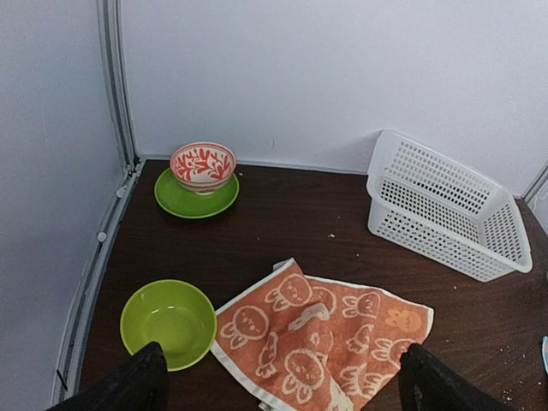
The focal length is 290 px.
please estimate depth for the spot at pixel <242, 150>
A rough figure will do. 0.59 m
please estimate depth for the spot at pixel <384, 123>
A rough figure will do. 0.56 m
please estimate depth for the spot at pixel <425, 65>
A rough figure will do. 0.47 m
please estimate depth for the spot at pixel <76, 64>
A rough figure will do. 0.31 m
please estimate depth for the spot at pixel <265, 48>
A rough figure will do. 0.44 m
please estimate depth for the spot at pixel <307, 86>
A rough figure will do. 0.50 m
